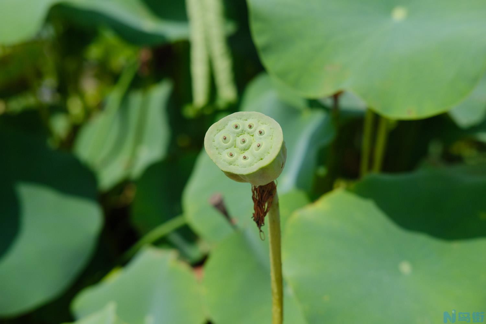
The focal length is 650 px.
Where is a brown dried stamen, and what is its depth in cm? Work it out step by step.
Pixel: (262, 202)
Opposite edges: (260, 234), (267, 183)
Size in the image = √((267 − 260)² + (234 − 183)²) = 51 px
Actual size ≈ 4.8 cm
Depth = focal length × actual size ÷ size in the image = 650 × 4.8 ÷ 51 = 61.2 cm
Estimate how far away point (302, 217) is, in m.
0.885
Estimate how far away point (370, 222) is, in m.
0.895
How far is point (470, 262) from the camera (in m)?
0.850
